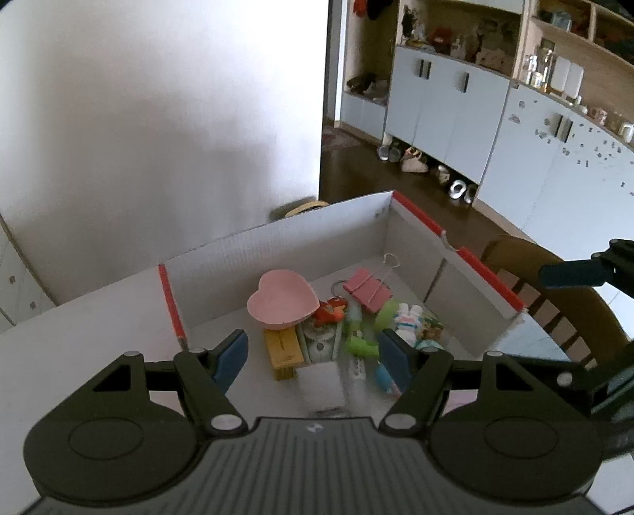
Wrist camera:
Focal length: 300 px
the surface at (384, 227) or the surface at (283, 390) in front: The surface at (283, 390)
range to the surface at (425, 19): 160 cm
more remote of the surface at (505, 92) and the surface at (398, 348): The surface at (505, 92)
